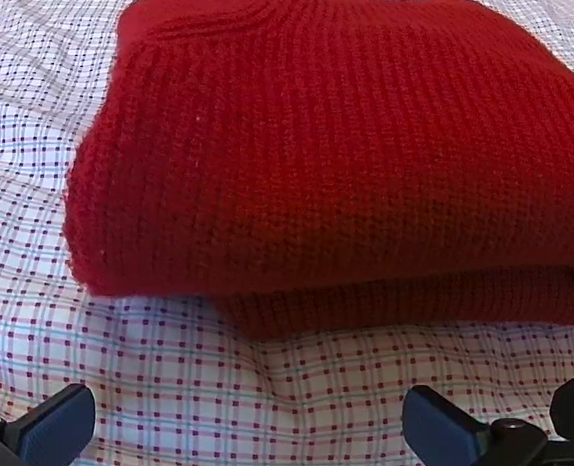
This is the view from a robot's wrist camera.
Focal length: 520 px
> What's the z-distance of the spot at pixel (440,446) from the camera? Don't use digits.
eleven centimetres
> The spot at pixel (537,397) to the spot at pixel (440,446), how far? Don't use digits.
eight centimetres
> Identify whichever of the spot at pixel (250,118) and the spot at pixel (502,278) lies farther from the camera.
the spot at pixel (502,278)
